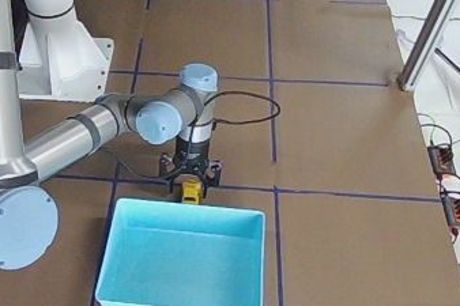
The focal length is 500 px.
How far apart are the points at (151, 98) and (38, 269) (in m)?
0.460
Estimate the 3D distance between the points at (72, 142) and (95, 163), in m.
0.378
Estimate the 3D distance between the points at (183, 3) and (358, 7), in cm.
58.1
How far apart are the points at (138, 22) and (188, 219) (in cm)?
80.1
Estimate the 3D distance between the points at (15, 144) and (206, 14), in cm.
116.1
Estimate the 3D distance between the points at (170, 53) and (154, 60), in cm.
6.0
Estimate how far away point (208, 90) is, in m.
0.983
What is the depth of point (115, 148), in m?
1.311
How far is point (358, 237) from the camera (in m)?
1.163
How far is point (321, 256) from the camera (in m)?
1.133
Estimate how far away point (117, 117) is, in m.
0.986
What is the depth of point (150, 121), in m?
0.917
